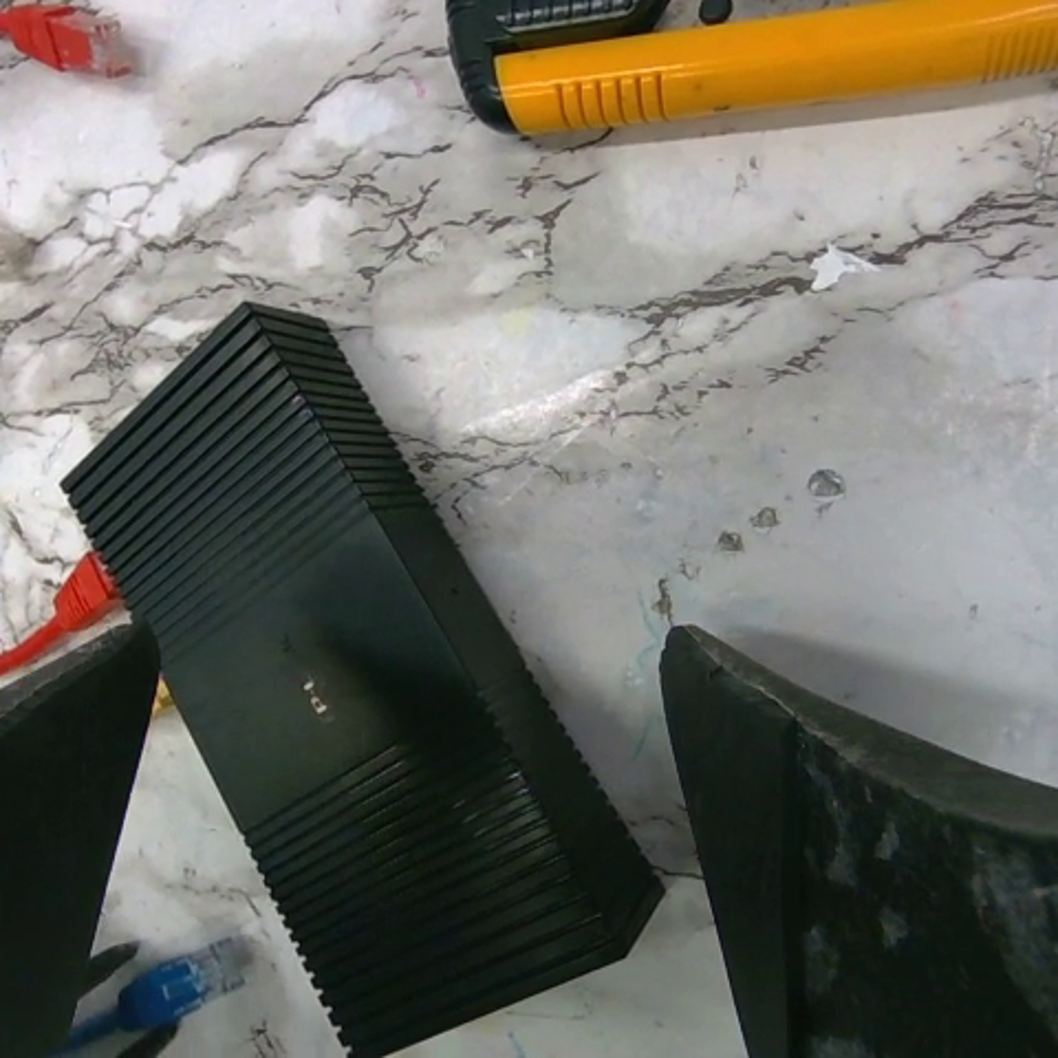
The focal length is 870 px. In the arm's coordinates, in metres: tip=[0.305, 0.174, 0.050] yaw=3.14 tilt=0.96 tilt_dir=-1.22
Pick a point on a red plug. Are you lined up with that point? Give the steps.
Red plug: pixel (71, 38)
Going straight down, the gripper lands at: (429, 642)
Error right in the image ~ -0.097 m
Error up in the image ~ 0.142 m
Image right, in the arm's axes = (cos(yaw), sin(yaw)) = (cos(3.14), sin(3.14)) = (-1.000, 0.002)
Image up, in the arm's axes = (-sin(yaw), cos(yaw)) = (-0.002, -1.000)
Move = error right * image right + error up * image up = -0.097 * (-1.000, 0.002) + 0.142 * (-0.002, -1.000) = (0.097, -0.142) m
Goal = tip + move = (0.305, 0.174) + (0.097, -0.142) = (0.402, 0.032) m
Distance to move = sqrt(0.097**2 + (-0.142)**2) = 0.172 m
Lined up (within 0.02 m)? 0.172 >= 0.02, so no
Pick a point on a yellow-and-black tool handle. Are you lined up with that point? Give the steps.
Yellow-and-black tool handle: pixel (532, 82)
Going straight down, the gripper lands at: (429, 642)
Error right in the image ~ 0.020 m
Error up in the image ~ 0.101 m
Image right, in the arm's axes = (cos(yaw), sin(yaw)) = (cos(3.14), sin(3.14)) = (-1.000, 0.002)
Image up, in the arm's axes = (-sin(yaw), cos(yaw)) = (-0.002, -1.000)
Move = error right * image right + error up * image up = 0.020 * (-1.000, 0.002) + 0.101 * (-0.002, -1.000) = (-0.020, -0.101) m
Goal = tip + move = (0.305, 0.174) + (-0.020, -0.101) = (0.285, 0.073) m
Distance to move = sqrt((-0.020)**2 + (-0.101)**2) = 0.103 m
Lined up (within 0.02 m)? 0.103 >= 0.02, so no
